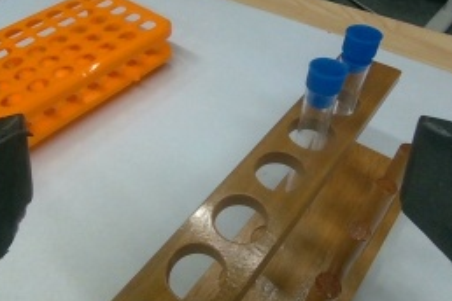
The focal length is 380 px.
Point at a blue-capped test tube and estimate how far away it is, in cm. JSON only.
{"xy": [328, 69], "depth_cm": 16.8}
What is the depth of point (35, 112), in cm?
28.9
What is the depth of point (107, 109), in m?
0.343
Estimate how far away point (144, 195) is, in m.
0.273
